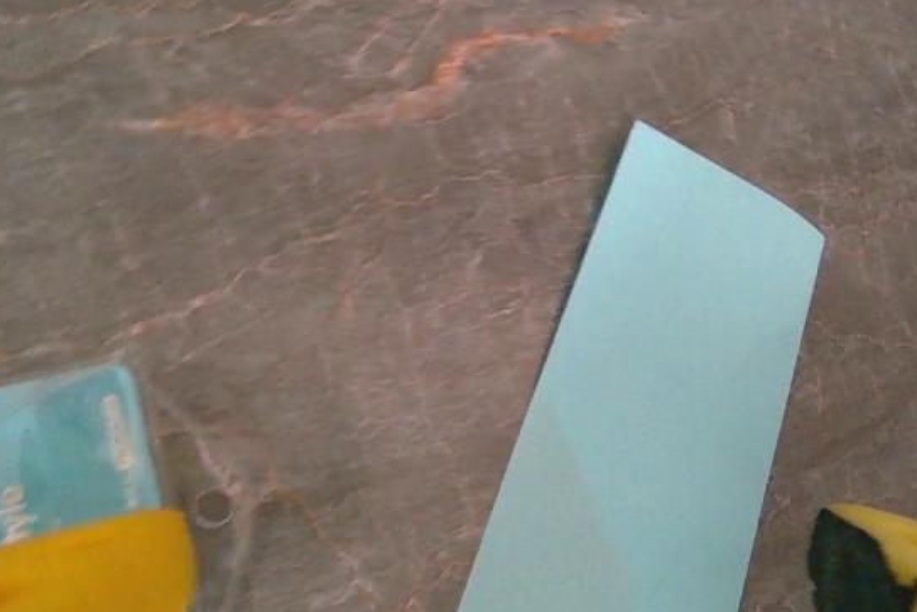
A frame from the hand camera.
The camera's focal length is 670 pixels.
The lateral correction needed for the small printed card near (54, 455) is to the left.
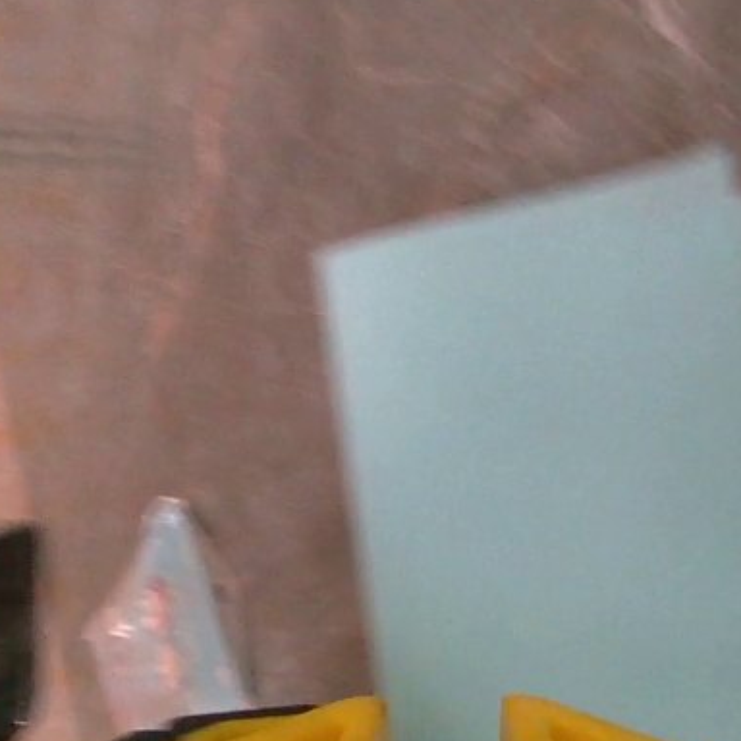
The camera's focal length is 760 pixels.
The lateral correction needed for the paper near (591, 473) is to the right.
